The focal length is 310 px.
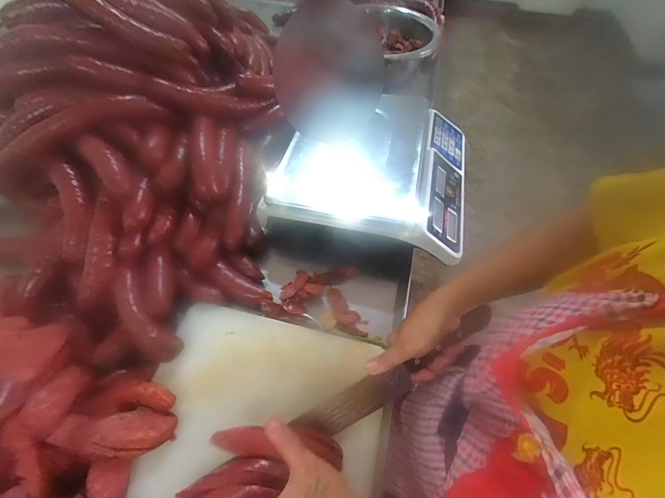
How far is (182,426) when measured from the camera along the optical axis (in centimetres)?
37.4

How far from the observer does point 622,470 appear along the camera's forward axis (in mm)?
154

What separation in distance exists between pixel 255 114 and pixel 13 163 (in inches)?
14.51

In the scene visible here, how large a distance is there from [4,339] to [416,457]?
0.506 metres

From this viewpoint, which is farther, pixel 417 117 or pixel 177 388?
pixel 417 117

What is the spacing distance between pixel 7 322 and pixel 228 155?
1.205 ft

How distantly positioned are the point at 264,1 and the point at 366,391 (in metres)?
1.564

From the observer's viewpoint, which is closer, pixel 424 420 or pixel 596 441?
pixel 596 441

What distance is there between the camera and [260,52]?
702 millimetres

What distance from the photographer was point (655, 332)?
0.167 meters

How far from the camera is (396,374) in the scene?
14.62 inches

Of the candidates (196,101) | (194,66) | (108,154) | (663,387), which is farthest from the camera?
(194,66)

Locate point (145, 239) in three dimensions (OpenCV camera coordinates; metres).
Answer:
(-0.266, -0.014, 0.440)

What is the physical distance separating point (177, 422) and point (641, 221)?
51.2 centimetres

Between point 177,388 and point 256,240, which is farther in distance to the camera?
point 256,240

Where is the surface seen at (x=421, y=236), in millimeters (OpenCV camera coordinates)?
(131, -18, 456)

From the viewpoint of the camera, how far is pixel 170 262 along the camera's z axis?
461mm

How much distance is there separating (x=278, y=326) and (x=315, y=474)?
187 millimetres

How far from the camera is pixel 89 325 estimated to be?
42.7 cm

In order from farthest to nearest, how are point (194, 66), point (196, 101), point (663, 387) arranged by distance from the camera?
point (194, 66) → point (196, 101) → point (663, 387)

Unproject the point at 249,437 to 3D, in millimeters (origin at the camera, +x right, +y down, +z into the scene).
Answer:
(-87, 197, 323)

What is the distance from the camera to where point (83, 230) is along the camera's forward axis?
0.432 meters

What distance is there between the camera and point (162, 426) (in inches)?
14.09
